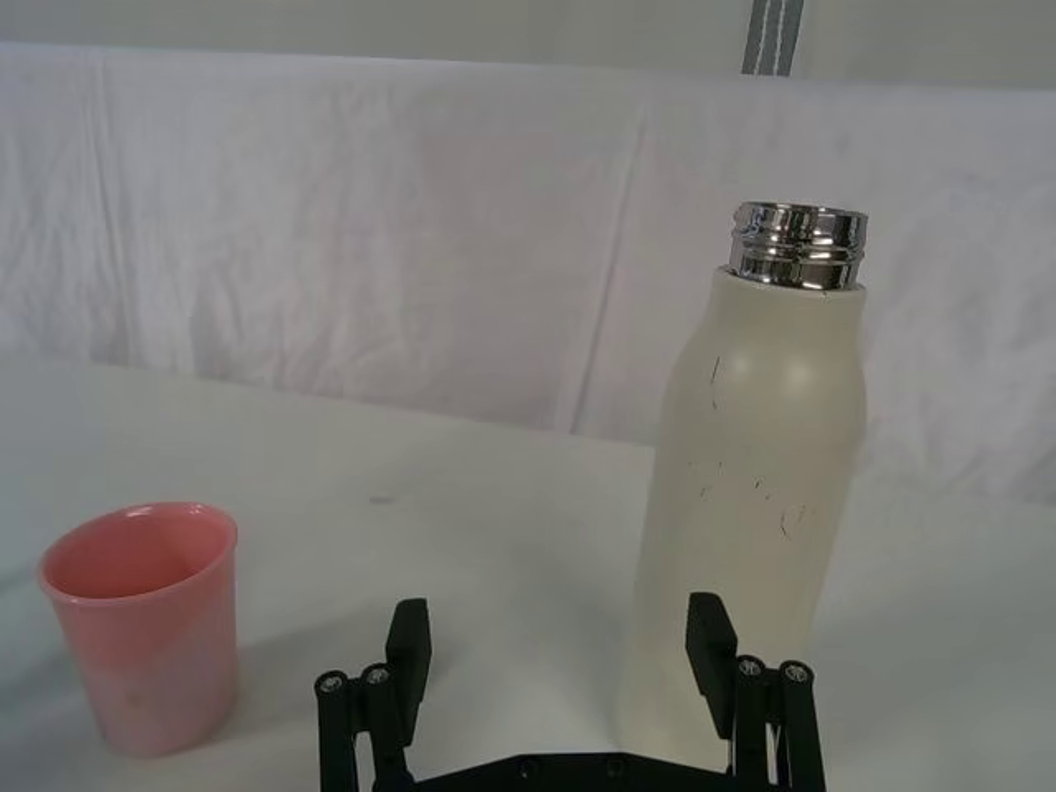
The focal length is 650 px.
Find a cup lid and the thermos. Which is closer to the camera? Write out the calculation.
Cup lid: pixel (146, 619), depth ≈ 23.1 cm
Thermos: pixel (751, 497), depth ≈ 20.4 cm
Comparison: 20.4 < 23.1
Closer: thermos
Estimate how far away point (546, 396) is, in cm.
64.9
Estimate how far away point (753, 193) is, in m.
0.548
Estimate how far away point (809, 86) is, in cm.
52.3
